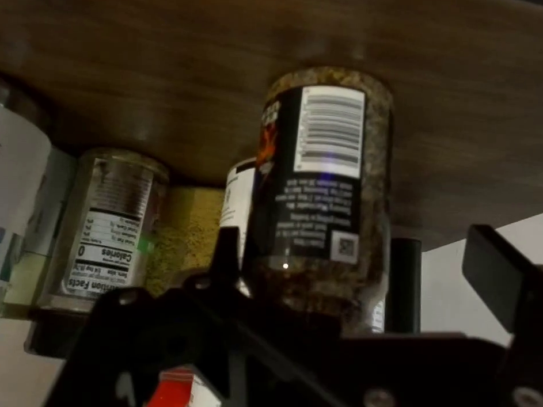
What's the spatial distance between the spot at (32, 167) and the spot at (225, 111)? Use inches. 3.7 inches
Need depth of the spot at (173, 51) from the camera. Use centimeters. Looks like 15.8 centimeters.
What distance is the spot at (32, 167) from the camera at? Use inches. About 7.8 inches.
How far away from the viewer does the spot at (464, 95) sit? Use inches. 6.4 inches, roughly.
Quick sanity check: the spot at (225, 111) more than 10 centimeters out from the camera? Yes
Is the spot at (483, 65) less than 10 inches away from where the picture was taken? Yes
